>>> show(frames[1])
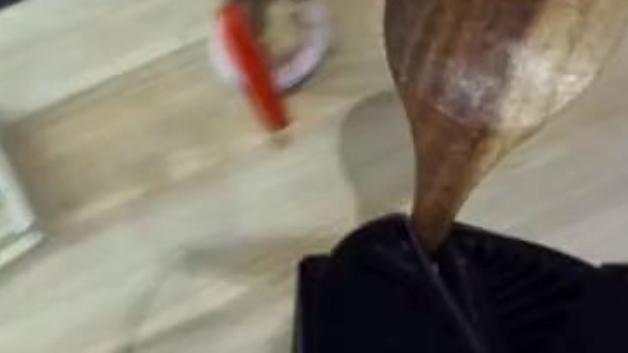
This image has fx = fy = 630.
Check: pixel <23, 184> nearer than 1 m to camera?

yes

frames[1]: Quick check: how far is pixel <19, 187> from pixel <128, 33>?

0.14 m

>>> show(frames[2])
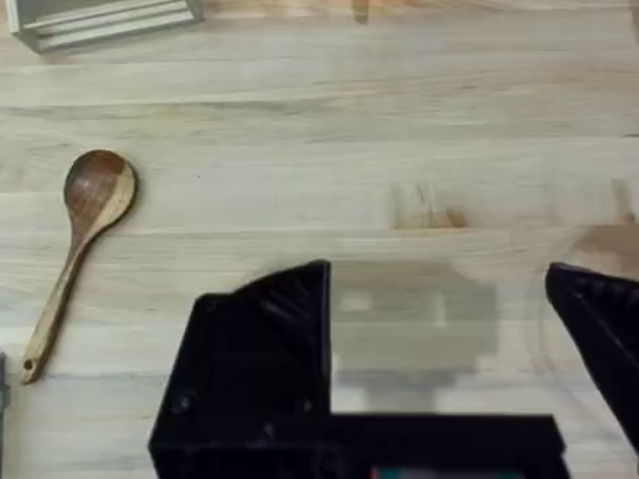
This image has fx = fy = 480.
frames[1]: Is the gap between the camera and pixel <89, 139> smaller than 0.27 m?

no

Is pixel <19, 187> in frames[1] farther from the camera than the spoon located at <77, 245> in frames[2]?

no

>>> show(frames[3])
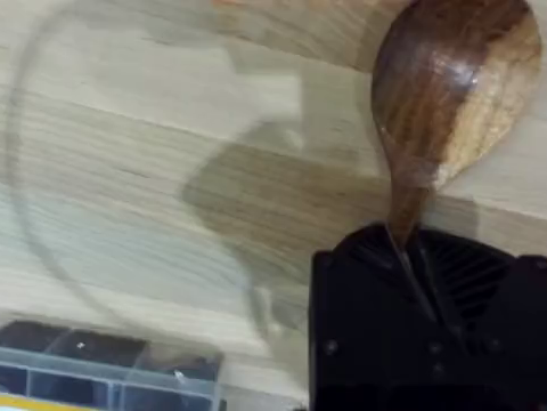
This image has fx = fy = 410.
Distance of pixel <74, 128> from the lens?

0.20 m

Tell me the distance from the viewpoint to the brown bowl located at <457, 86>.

0.17 m

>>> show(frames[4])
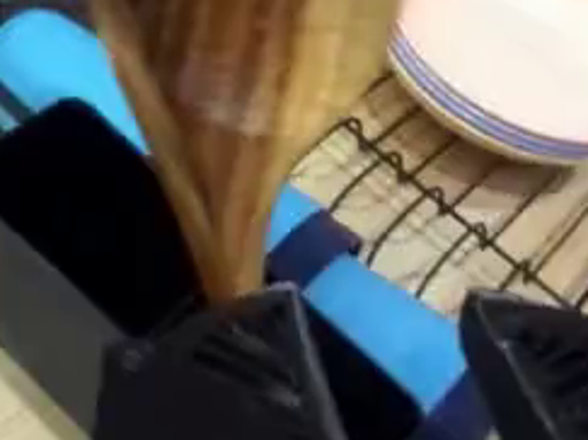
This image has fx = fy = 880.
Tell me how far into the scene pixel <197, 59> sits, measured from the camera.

0.22 m

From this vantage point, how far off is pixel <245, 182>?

0.23 m

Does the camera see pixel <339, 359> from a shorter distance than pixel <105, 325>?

no

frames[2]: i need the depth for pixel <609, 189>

0.48 m

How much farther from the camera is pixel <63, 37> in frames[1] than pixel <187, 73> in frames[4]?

0.24 m

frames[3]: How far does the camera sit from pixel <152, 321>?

0.23 m

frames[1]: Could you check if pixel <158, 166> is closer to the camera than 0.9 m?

yes

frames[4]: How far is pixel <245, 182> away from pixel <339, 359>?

0.08 m

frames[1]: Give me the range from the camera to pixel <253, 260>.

0.43 m

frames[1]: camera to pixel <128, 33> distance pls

0.47 m

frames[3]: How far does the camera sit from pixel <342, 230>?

0.21 m

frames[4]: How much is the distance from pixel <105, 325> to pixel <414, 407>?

0.09 m

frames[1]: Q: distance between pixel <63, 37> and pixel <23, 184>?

0.12 m

